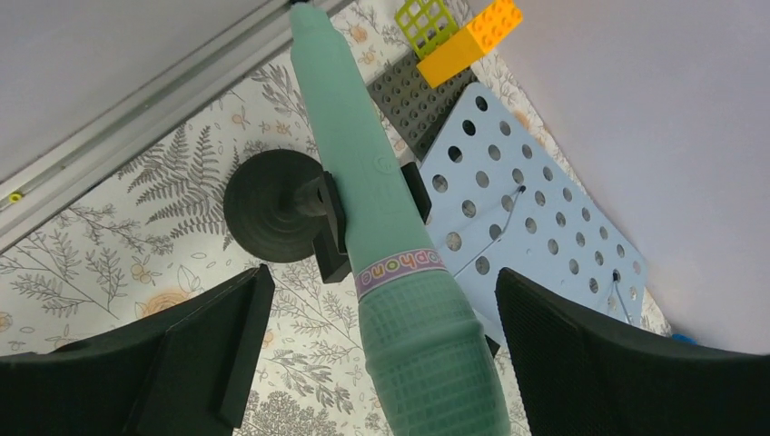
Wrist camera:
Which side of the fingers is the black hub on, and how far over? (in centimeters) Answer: 10.5 cm to the left
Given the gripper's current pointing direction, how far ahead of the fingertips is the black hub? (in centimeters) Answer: approximately 14.8 cm
